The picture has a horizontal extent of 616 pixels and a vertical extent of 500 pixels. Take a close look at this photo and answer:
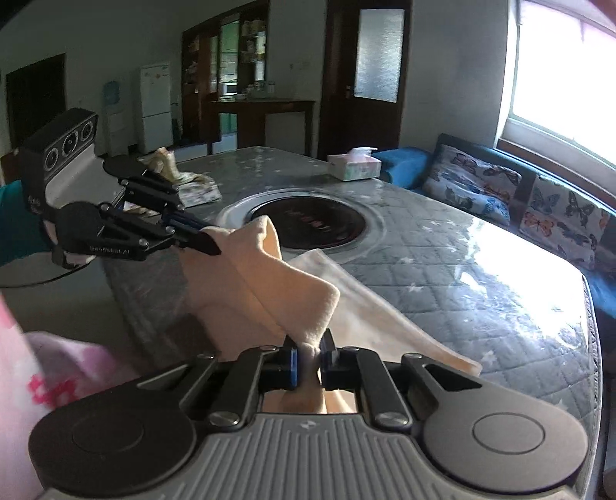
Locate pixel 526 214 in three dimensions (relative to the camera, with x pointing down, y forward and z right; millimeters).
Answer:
(-331, 1388, 1369)

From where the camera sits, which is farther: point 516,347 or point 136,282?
point 136,282

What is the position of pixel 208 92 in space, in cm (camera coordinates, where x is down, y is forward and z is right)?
(-282.2, 381.4, -162.1)

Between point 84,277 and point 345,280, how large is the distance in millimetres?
421

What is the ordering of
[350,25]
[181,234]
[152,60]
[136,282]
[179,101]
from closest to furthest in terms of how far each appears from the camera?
[181,234], [136,282], [350,25], [152,60], [179,101]

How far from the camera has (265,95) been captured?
2.525 metres

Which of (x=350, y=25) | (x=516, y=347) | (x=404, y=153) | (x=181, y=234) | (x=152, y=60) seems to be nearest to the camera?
(x=181, y=234)

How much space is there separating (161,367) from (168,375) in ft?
0.754

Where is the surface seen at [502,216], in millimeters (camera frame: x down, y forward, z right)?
(-297, 1394, 1152)

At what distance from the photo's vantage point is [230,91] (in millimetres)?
3979

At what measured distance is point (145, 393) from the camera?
2.38 inches

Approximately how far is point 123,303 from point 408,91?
2308 millimetres

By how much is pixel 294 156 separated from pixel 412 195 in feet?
1.413

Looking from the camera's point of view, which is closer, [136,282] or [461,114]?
[136,282]

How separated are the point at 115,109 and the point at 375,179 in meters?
4.602

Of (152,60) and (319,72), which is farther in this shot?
(152,60)

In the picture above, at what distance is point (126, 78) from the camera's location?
3057 mm

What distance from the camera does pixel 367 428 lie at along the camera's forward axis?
0.054m

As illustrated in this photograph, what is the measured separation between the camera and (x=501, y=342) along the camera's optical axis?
0.302m

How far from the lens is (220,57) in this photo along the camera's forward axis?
136.89 inches

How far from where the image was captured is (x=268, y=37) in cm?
237.9

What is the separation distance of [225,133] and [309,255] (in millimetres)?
4544

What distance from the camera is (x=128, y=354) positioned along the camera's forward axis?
268 millimetres
